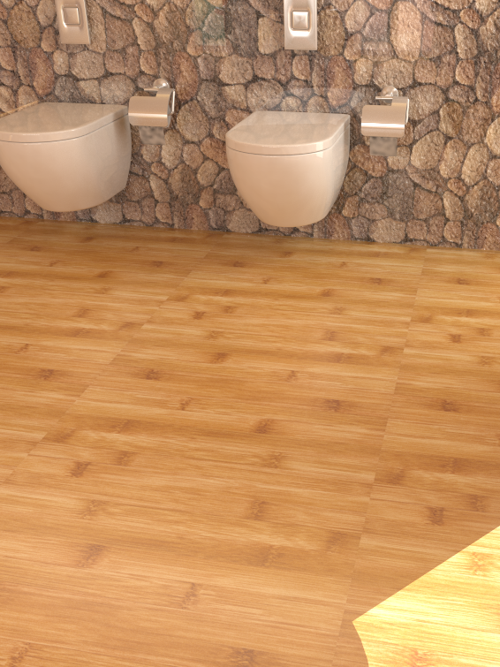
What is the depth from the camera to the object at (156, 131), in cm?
297.2
